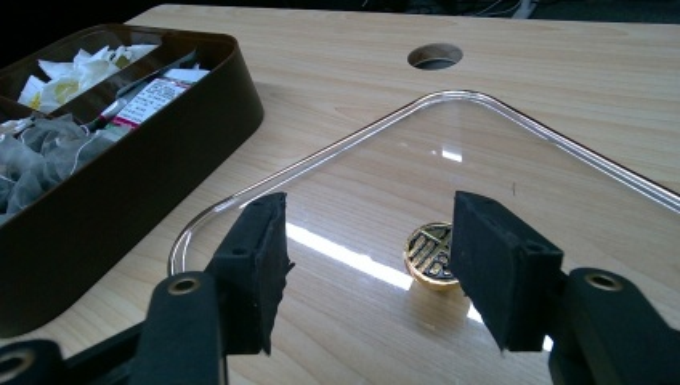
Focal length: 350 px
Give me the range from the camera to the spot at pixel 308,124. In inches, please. Approximately 11.5 in.
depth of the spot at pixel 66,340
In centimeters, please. Around 19.5 cm.
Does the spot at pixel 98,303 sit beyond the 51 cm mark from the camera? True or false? False.
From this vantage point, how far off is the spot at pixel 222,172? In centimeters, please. Close to 27.1 cm.
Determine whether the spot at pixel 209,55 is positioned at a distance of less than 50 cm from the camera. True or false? True.
